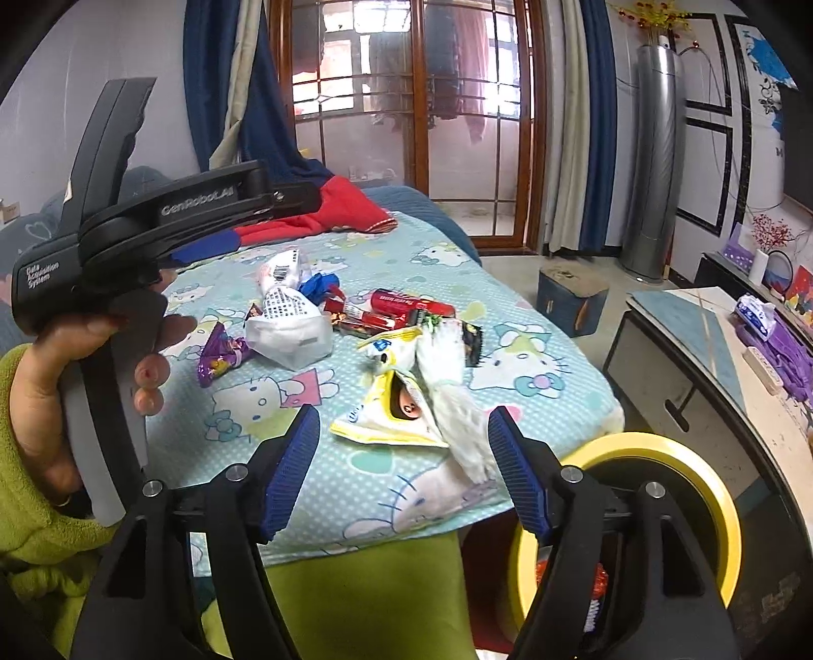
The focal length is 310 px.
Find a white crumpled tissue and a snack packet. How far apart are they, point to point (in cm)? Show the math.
White crumpled tissue: pixel (457, 401), depth ≈ 20.7 cm
Snack packet: pixel (392, 417), depth ≈ 21.0 cm
Gap across the image ≈ 4.6 cm
Depth gap = 21.0 - 20.7 = 0.3 cm
Distance = √(gap across the image² + depth gap²) = √(4.6² + 0.3²) = 4.6 cm
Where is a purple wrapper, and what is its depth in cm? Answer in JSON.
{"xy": [219, 353], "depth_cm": 27.1}
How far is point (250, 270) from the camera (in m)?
0.503
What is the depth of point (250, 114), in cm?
111.8
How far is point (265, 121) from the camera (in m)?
1.213
